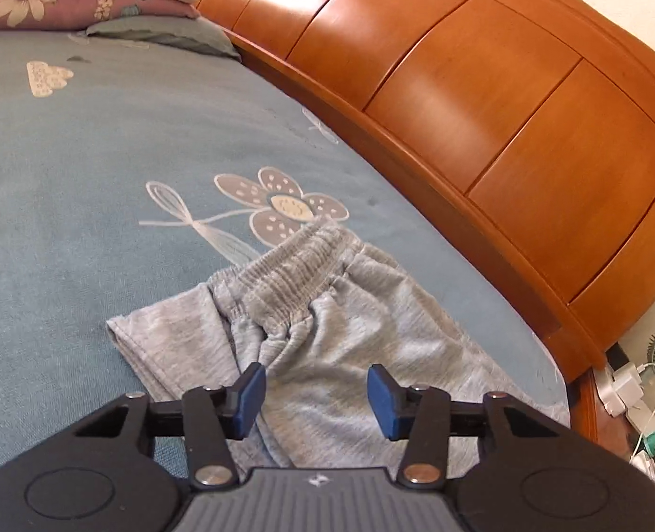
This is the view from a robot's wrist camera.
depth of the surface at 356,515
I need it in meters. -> 0.049
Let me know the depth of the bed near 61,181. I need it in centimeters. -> 20.0
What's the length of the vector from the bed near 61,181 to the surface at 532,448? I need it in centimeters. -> 29.7
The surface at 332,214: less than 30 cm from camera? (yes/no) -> No.
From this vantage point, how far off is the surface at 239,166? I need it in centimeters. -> 36.0
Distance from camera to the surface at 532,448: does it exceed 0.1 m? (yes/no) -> No.
